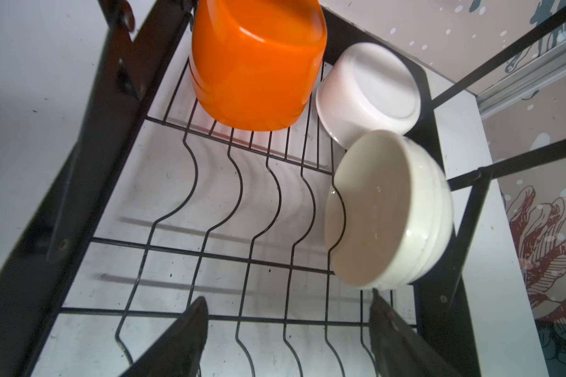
**Question:** If this photo were flipped horizontally, which side would the white bowl @ (368,93) be on, left or right?
**Answer:** left

**Question:** Were the photo reflected across its horizontal midline, where would the dish rack @ (131,92) end up, right or left?
**Answer:** left

